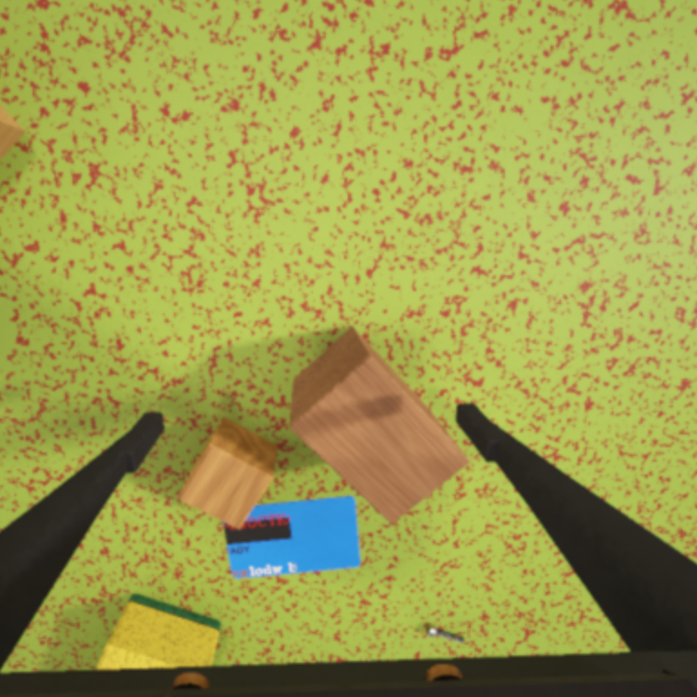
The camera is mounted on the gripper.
Tell me how far into the scene pixel (x=466, y=69) sits, measured from the camera. In centimeters, please. Number only. 20.6
Tell me the distance from the viewpoint to the block near (x=372, y=428). In centimeters, please. Number only. 17.3
How far does the camera sit from the card near (x=295, y=538)? In centimeters, please. Number only. 25.7
